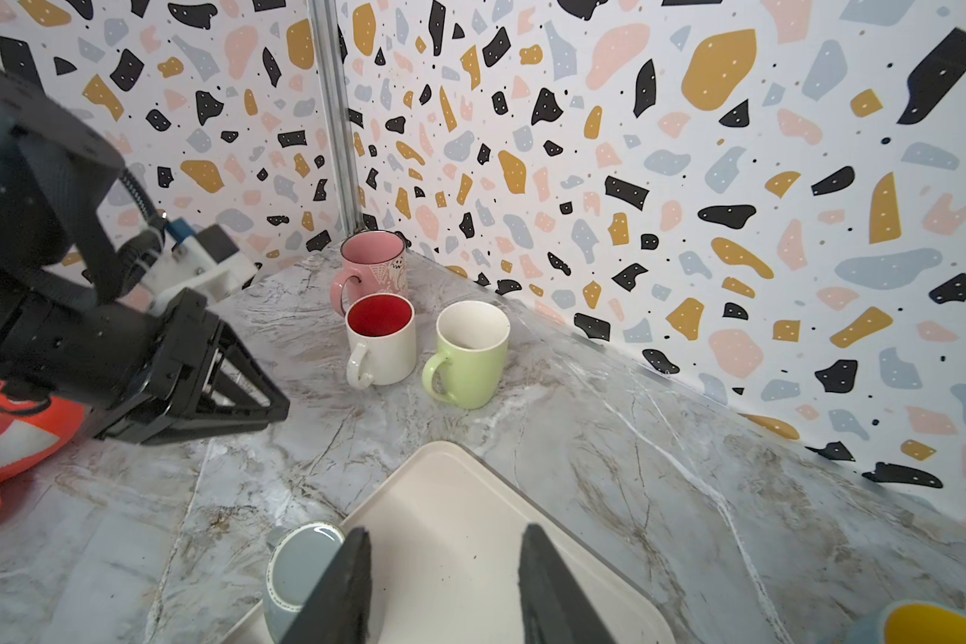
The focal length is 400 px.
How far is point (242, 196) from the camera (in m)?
0.686
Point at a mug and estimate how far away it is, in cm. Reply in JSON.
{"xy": [473, 325], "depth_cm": 48.2}
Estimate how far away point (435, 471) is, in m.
0.426
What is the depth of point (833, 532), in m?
0.386
